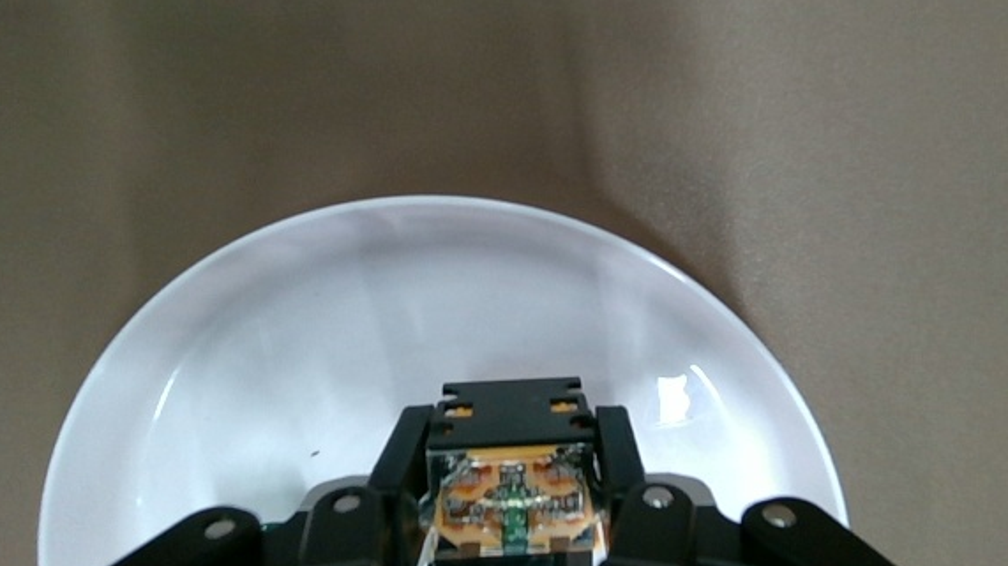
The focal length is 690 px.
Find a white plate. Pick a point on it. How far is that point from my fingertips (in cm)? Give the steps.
Where the fingertips would meet: pixel (515, 441), depth ≈ 16.4 cm
White plate: pixel (256, 385), depth ≈ 15.8 cm
Ahead = object depth − fingertip depth = 15.8 − 16.4 = -0.6 cm
Right of the fingertips ≈ -6.0 cm
Down from the fingertips ≈ -1.5 cm
Straight-line distance = √(ahead² + right² + down²) = √((-0.6)² + (-6.0)² + (-1.5)²) = 6.2 cm
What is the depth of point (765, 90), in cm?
15.3
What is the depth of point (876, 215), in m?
0.157
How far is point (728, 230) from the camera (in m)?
0.157
